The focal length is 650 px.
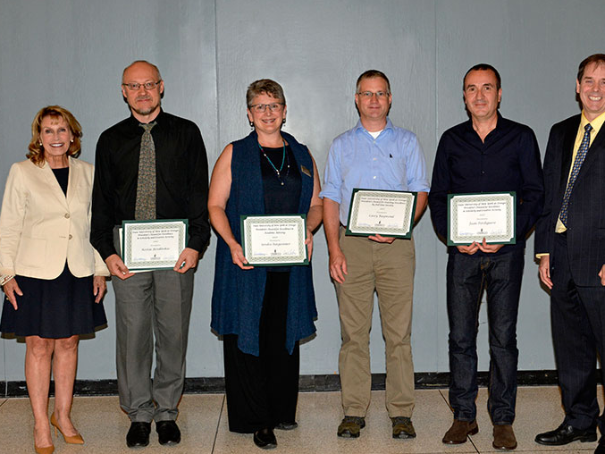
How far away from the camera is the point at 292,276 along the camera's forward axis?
349 centimetres

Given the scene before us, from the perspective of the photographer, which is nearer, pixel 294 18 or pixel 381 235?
pixel 381 235

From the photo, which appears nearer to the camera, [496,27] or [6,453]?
[6,453]

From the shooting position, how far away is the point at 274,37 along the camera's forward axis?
4.30 metres

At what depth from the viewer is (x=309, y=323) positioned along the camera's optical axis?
11.6ft

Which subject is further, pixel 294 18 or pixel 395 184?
pixel 294 18

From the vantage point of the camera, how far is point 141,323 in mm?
3520

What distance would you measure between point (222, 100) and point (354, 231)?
4.87ft

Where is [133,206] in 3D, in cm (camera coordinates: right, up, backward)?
(-90, 11, -348)

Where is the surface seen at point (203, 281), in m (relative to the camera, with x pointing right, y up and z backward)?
(-0.68, -0.37, -4.46)

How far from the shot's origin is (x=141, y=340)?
11.6 ft

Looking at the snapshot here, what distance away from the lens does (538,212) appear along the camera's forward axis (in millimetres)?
3356

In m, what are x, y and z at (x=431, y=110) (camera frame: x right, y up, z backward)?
(0.87, 0.78, -4.36)

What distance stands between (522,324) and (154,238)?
8.61 feet

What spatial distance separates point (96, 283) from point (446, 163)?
6.58 feet

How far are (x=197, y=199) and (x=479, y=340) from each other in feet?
7.30

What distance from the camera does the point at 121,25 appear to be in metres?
4.27

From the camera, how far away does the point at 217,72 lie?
4.32 m

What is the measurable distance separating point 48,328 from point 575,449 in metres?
2.81

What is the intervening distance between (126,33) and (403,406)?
2.91 m

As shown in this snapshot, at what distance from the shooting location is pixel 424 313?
4486 millimetres
